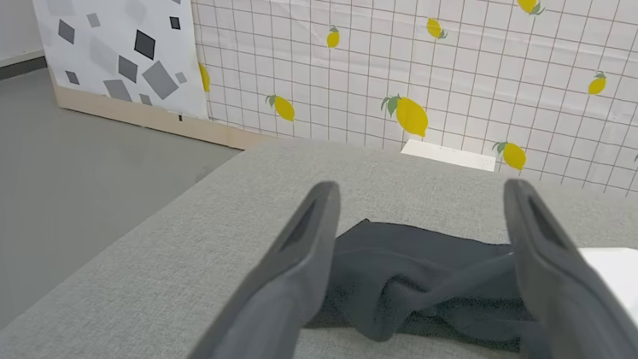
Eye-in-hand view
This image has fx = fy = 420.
camera-nearest of the lemon-patterned tiled panel at pixel (500,42) and pixel (283,308): pixel (283,308)
camera-nearest of pixel (46,17) and pixel (91,232): pixel (91,232)
camera-nearest of pixel (214,262) and pixel (446,121): pixel (214,262)
camera-nearest of pixel (476,252) and pixel (11,43): pixel (476,252)
Euclidean distance pixel (476,252) to the lemon-patterned tiled panel at pixel (500,42) (cm): 65.3
pixel (46,17) to pixel (91,232) straight line (cm): 72.0
